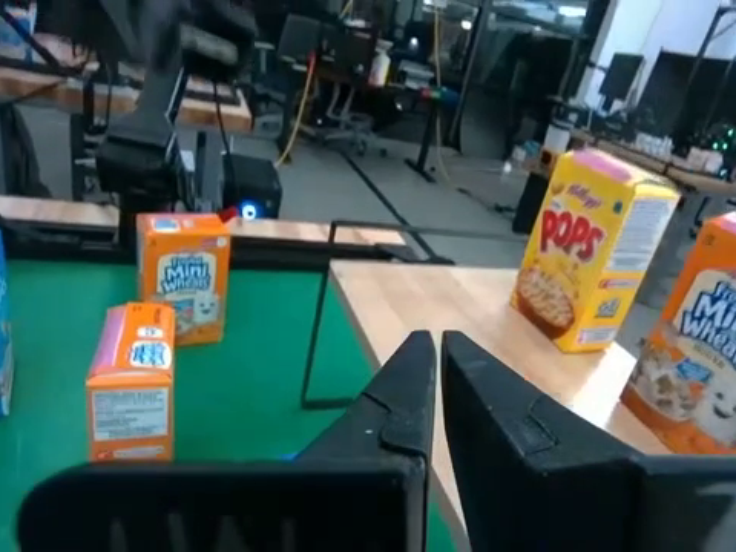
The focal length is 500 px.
Tell me how far it is between the surface at x=393, y=42 and the surface at x=433, y=184.
1: 0.9 metres 2: 0.6 metres 3: 0.4 metres 4: 1.4 metres
4
I want to know how far the surface at x=393, y=42 is from the camera.
1: 8.1 metres 2: 4.7 metres 3: 2.7 metres 4: 1.5 metres
2
From this vantage point, how far off is the surface at x=276, y=207?
1: 2.1 metres 2: 3.5 metres
1
Camera distance of the surface at x=456, y=437?
0.1 metres
What's the range from the camera to the surface at x=439, y=112?
1: 5.1 metres 2: 3.0 metres 3: 1.1 metres 4: 1.8 metres
1
Depth of the surface at x=433, y=184 from the viewer?
1: 2.4 metres 2: 4.5 metres
2
how far away is the surface at x=410, y=62 from the camera in this shot
1: 1.0 metres 2: 4.7 metres 3: 0.5 metres 4: 2.2 metres
2
Is the surface at x=589, y=276 less than 0.6 metres out from the lens?
1: No 2: Yes
2
